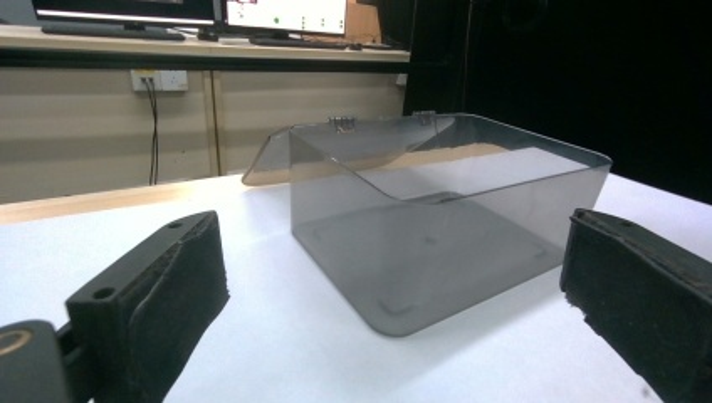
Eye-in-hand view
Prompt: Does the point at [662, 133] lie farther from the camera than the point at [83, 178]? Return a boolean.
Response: False

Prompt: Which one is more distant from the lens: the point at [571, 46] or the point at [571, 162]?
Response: The point at [571, 46].

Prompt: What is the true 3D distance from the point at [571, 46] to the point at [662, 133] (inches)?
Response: About 15.3 inches.

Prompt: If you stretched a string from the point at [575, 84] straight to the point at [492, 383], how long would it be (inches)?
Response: About 48.7 inches.

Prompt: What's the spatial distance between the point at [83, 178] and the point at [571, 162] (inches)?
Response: About 57.4 inches.

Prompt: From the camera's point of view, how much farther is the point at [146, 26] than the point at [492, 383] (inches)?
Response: About 49.1 inches.

